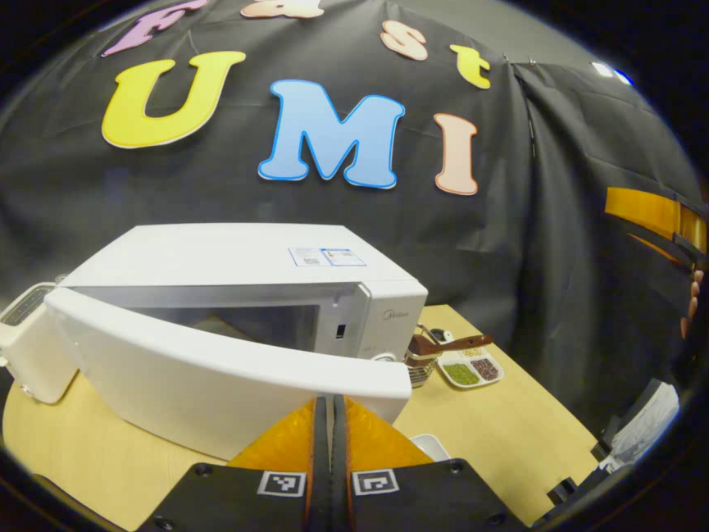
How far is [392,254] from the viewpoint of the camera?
2.527 ft

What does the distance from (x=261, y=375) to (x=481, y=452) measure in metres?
0.46

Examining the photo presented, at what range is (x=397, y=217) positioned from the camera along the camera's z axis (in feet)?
2.40

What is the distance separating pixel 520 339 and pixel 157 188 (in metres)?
1.37

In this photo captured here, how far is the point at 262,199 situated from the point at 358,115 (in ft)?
1.16

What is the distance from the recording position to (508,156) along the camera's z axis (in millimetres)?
798

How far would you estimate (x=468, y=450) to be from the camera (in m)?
0.32

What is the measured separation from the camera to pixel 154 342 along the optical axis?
0.407 ft

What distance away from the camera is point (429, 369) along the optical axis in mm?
478

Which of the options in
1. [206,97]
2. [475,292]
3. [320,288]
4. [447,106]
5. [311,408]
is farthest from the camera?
[475,292]

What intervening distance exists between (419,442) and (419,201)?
26.71 inches

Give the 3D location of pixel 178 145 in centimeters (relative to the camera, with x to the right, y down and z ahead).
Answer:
(-38.2, -32.0, 43.1)

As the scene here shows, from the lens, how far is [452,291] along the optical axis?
902mm

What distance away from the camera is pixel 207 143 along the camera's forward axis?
464 millimetres

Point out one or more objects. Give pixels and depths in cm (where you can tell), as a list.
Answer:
- white microwave (227, 256): 30.7 cm
- wooden table (78, 457)
- white toaster (26, 343)
- small wire rack (422, 362)

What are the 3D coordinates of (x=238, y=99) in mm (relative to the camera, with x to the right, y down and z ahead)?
(-255, -454, 453)

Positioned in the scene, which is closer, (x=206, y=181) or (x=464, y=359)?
(x=206, y=181)

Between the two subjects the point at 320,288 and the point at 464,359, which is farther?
the point at 464,359
